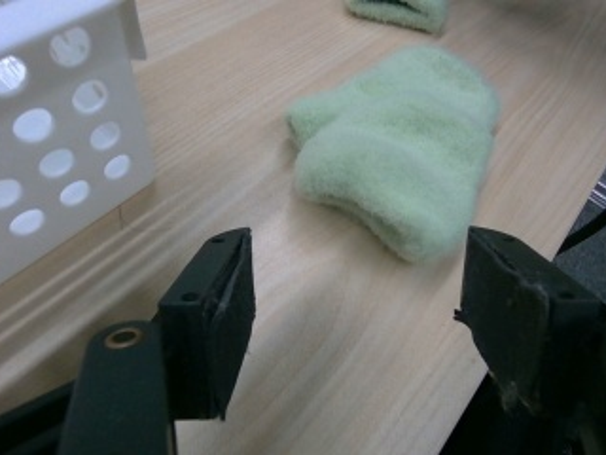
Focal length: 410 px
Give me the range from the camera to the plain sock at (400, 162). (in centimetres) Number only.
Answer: 15.0
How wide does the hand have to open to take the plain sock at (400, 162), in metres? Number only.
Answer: 0.079
